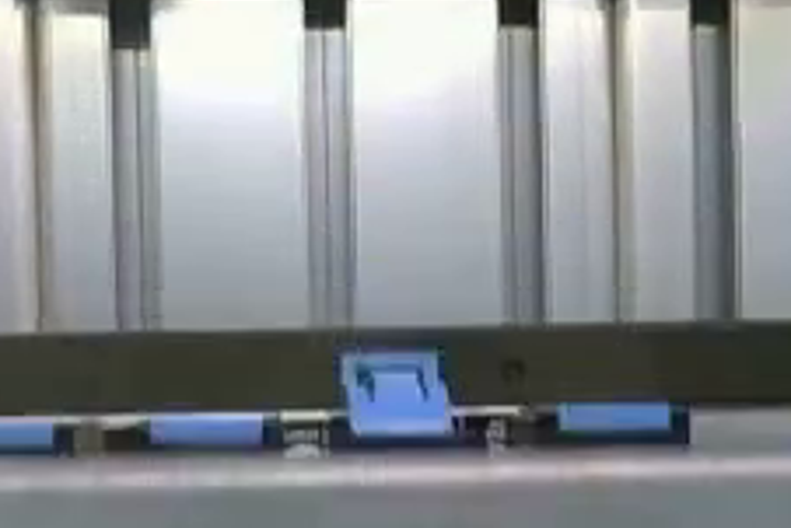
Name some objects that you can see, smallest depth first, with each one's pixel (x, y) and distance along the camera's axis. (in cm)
- blue plastic clip: [194, 428]; 13.7 cm
- blue plastic clip: [575, 417]; 13.8 cm
- blue plastic clip: [390, 396]; 15.0 cm

